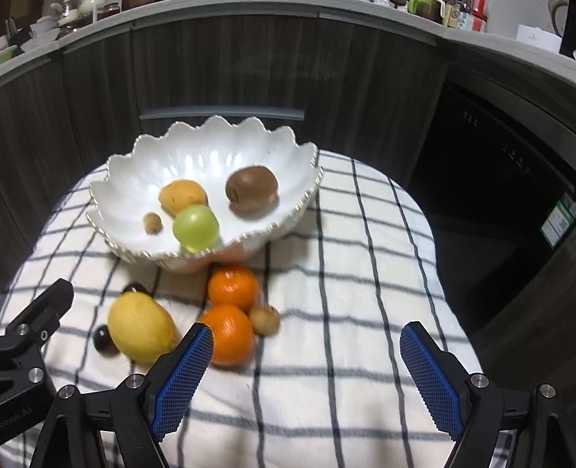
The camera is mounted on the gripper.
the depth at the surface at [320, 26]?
0.592 m.

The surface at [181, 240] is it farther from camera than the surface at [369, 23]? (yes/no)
No.

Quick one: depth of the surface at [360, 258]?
0.297 m.

